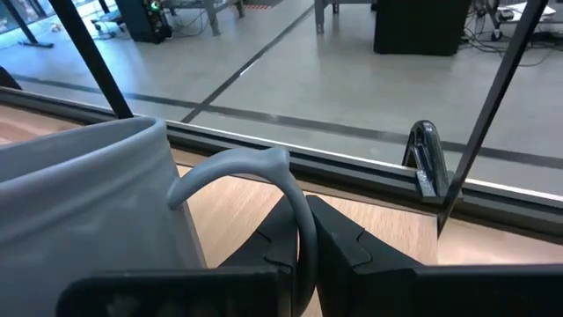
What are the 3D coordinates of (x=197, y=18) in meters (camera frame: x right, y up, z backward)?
(-0.991, 1.655, -3.418)

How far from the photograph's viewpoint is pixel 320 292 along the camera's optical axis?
0.086 meters

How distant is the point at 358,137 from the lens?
5.197ft

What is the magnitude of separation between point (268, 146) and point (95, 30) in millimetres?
4398

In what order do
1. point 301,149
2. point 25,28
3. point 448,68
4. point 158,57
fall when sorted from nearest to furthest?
point 301,149 → point 448,68 → point 158,57 → point 25,28

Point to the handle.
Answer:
[255, 172]

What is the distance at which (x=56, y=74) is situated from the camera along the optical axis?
112.79 inches

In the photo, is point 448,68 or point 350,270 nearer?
point 350,270

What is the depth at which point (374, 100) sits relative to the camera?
1.830 meters

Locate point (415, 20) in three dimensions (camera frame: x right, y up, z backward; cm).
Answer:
(98.3, 98.8, -206.0)

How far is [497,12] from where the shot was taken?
7.274 feet

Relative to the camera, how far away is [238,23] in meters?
3.300

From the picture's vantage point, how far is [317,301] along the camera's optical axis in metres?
0.131

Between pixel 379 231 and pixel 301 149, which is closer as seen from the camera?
pixel 379 231

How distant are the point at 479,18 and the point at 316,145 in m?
2.043

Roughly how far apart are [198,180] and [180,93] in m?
2.336

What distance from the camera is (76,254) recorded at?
0.072 meters

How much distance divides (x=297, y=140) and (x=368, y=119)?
445 mm
